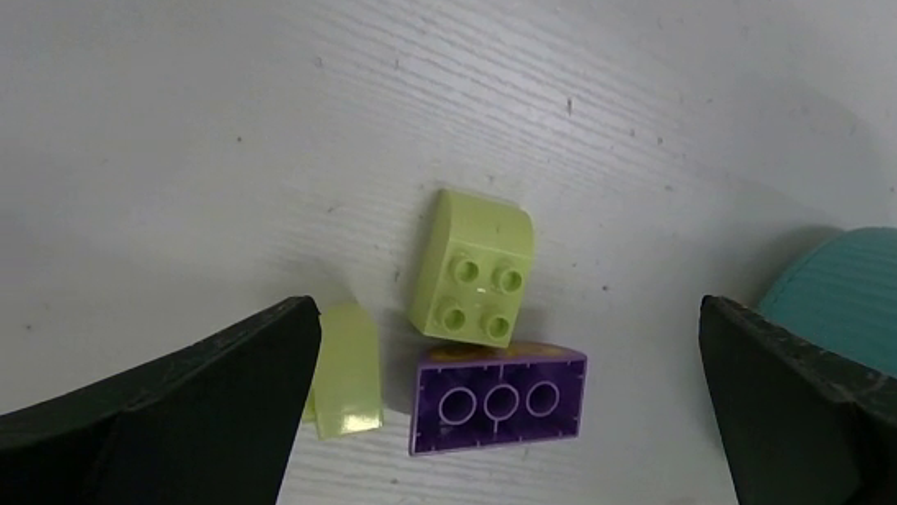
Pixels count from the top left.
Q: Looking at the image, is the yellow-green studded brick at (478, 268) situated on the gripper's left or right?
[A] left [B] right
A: [A]
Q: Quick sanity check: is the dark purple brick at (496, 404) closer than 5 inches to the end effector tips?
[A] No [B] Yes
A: [B]
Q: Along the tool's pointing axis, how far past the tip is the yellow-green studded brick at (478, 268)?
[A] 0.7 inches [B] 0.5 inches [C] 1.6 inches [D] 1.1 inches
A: [C]
